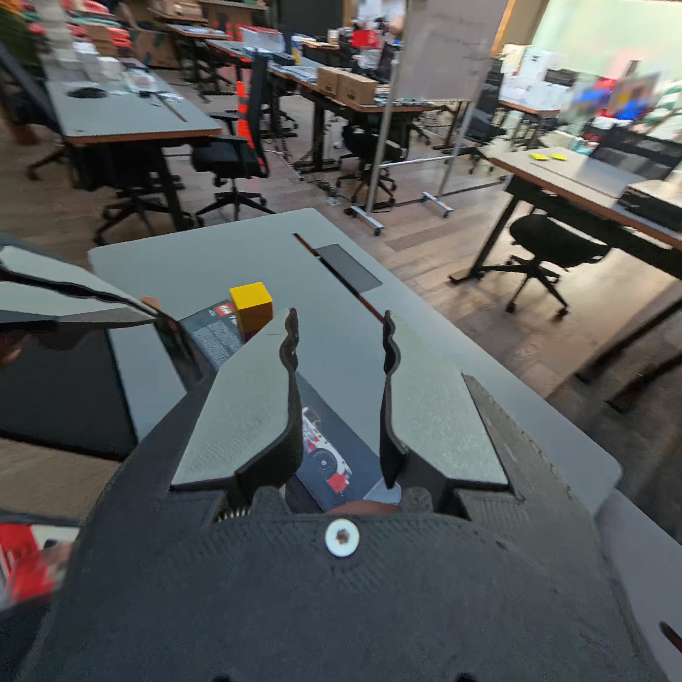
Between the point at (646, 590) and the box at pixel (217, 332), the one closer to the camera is the box at pixel (217, 332).
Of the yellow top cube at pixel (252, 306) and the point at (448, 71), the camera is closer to the yellow top cube at pixel (252, 306).
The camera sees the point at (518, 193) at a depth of 1.6 m.
